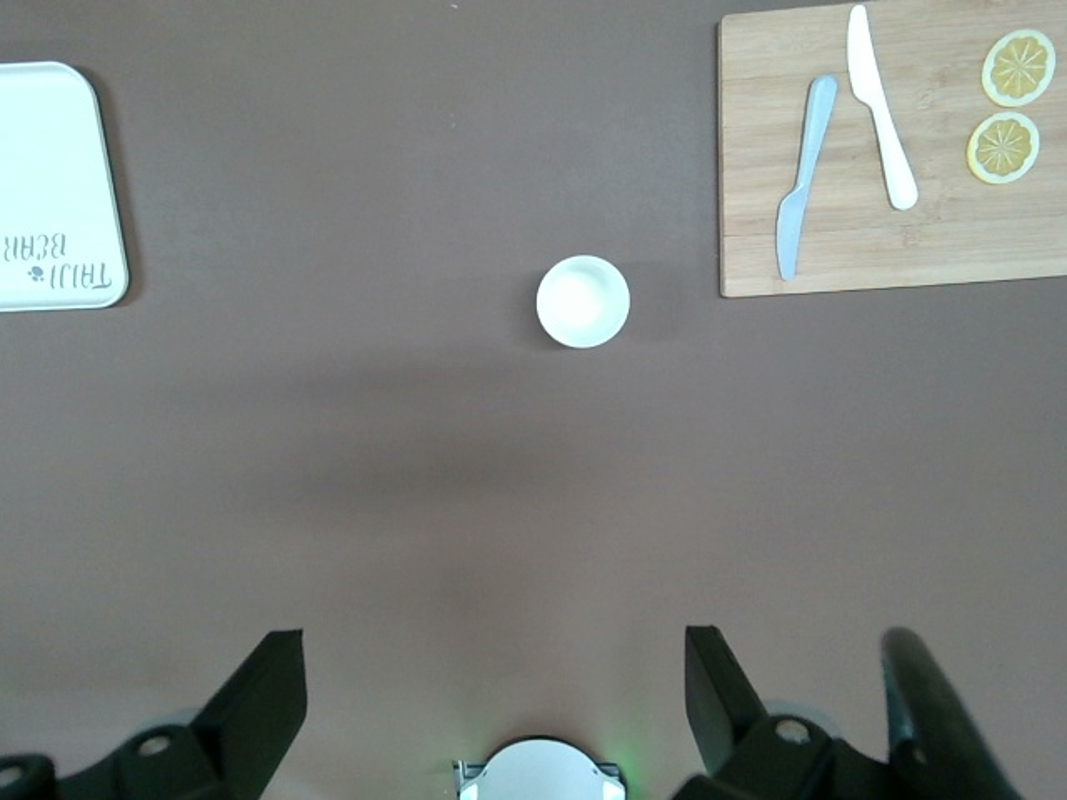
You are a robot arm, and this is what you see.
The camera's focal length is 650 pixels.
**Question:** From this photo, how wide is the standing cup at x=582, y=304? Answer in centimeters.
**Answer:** I'd put it at 8.1 centimeters.

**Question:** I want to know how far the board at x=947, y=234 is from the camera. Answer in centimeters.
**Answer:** Depth: 58.2 centimeters.

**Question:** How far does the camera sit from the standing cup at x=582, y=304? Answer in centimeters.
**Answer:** 56.5 centimeters, roughly.

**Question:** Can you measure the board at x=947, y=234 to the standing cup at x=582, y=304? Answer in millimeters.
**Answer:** The distance is about 341 millimeters.

